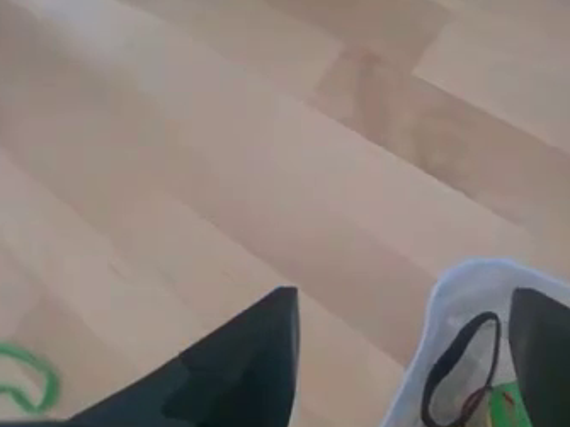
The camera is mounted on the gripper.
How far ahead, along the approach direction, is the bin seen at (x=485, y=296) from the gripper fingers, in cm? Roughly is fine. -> 15 centimeters.
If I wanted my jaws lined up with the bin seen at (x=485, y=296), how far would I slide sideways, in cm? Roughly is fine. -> Right 6 centimeters.
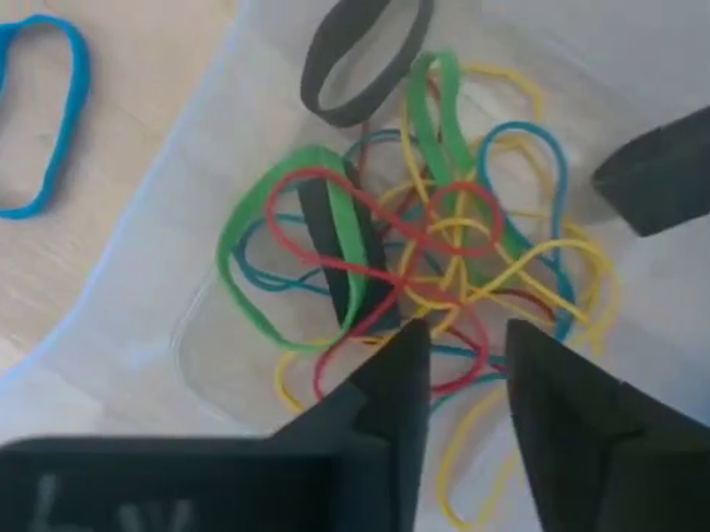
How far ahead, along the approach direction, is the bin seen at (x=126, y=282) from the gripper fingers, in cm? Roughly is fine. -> 6 centimeters.
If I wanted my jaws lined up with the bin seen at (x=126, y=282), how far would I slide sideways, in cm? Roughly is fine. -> Left 12 centimeters.
